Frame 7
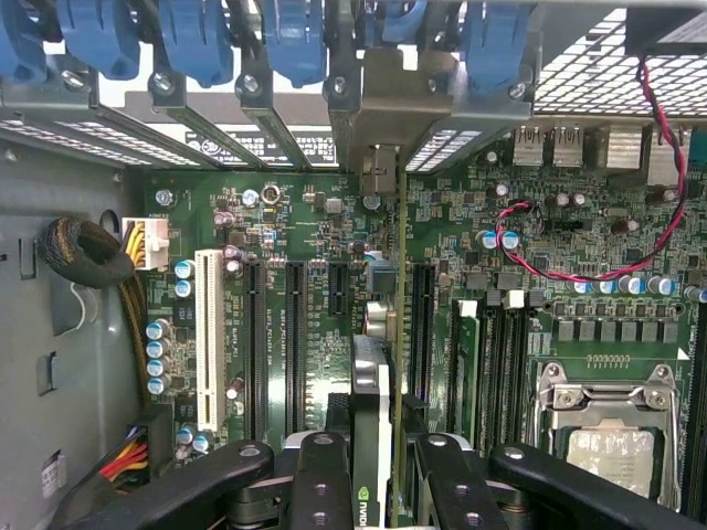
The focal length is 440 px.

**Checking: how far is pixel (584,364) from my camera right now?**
22 centimetres.

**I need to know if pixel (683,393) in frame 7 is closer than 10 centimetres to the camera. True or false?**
False.

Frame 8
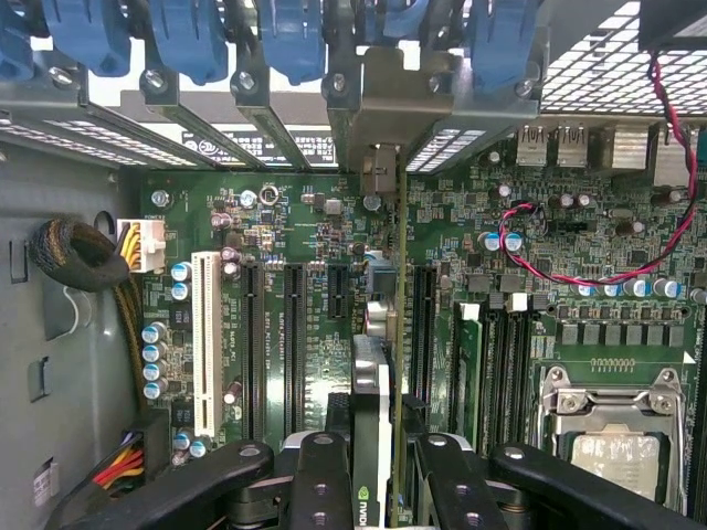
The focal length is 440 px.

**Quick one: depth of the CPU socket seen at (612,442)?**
21 centimetres.

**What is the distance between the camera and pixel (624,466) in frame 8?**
21 centimetres.

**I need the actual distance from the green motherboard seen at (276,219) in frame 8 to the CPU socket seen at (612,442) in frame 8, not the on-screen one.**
20 centimetres.

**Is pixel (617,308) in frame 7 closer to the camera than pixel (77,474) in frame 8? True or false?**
False.

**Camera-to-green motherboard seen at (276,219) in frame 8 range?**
21 centimetres.

